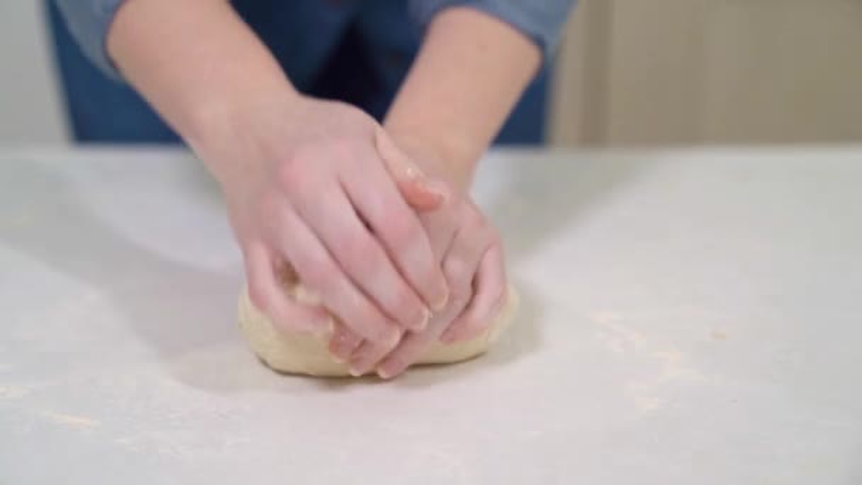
[request] What's the overall length of the dough @ (316, 346)?
[reply] 0.165 m
[request] What's the camera depth reading for the dough @ (316, 346)?
[reply] 0.892 m
